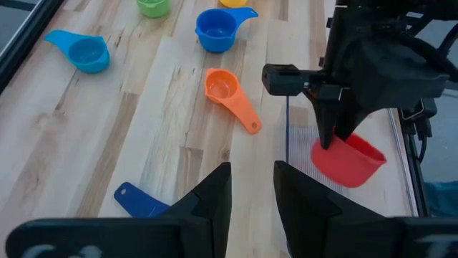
Does the dark blue measuring cup at x=220, y=21 miss out on being the more distant of it and the red cup at x=348, y=162 from the lens? no
If the camera pans left, does the red cup at x=348, y=162 leave the frame later or earlier than whatever is at the centre right now? earlier
If the dark blue measuring cup at x=220, y=21 drifted to the right in the image, would it gain clearance from the red cup at x=348, y=162? no
